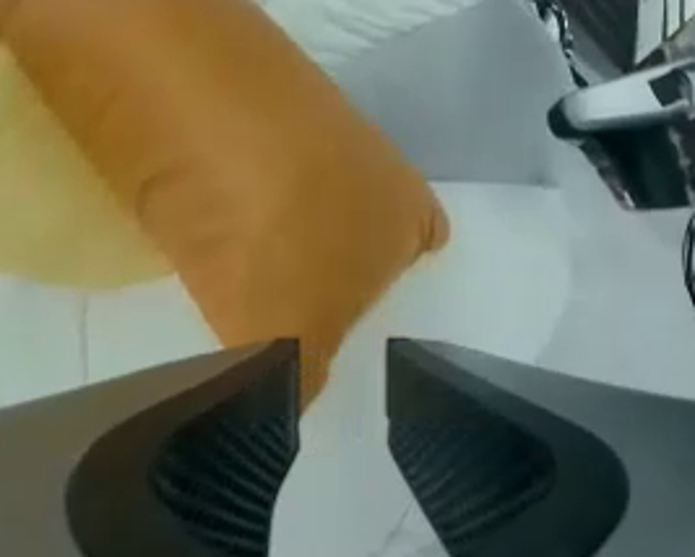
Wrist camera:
1. What's the depth of pixel (680, 123) in this frame? A rough figure will do.
The depth is 19 cm.
2. Say the depth of pixel (404, 79). A rough figure will do.
It's 39 cm away.
3. how far away is pixel (498, 74) from the camera in this shot
A rough figure will do.
Pixel (498, 74) sits about 38 cm away.
4. Would you say pixel (482, 66) sits under 20 cm away from the camera? True or false?
False.
5. please estimate depth for pixel (454, 134)
A rough figure will do.
Depth: 38 cm.
6. Distance, pixel (454, 134) to pixel (498, 74)? A rough figure will do.
Estimated: 10 cm.
7. Give me the range from the camera to pixel (422, 42). A rough figure will do.
39 cm from the camera.
